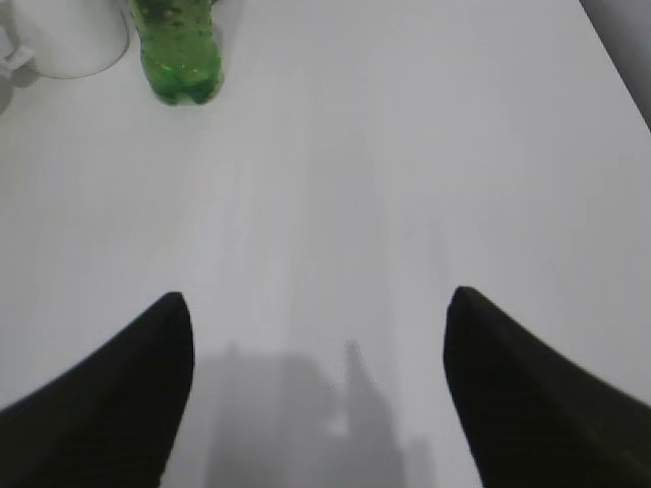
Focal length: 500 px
From the camera, how far is the point at (274, 402)?
Options: 66 millimeters | 127 millimeters | 245 millimeters
=> 245 millimeters
So how far away from us is the point at (429, 354) in this picture?
Options: 2263 millimeters | 539 millimeters | 1105 millimeters | 263 millimeters
=> 263 millimeters
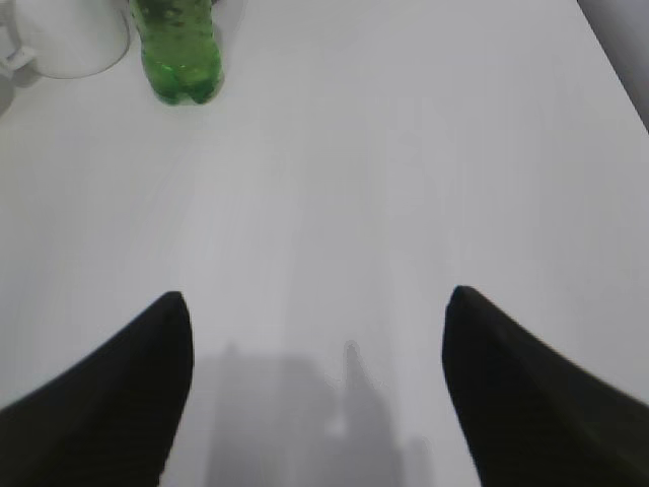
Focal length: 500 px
From the camera, how far is the point at (373, 277)?
Options: 610 millimeters | 135 millimeters | 64 millimeters | 287 millimeters
=> 287 millimeters
So how far away from us is the point at (9, 378) in this picture?
Options: 243 millimeters | 136 millimeters | 42 millimeters | 76 millimeters
=> 243 millimeters
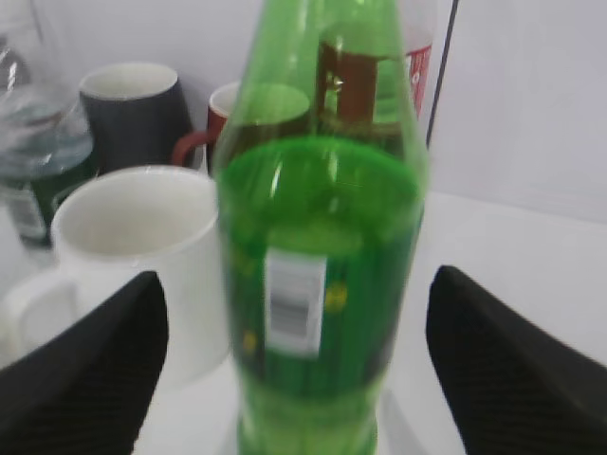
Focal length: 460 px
From the camera, how far is the point at (139, 76)?
Options: 408 millimeters | 222 millimeters
=> 408 millimeters
So how far away from us is the point at (522, 254) in this picture?
Options: 360 millimeters | 1514 millimeters | 738 millimeters
=> 360 millimeters
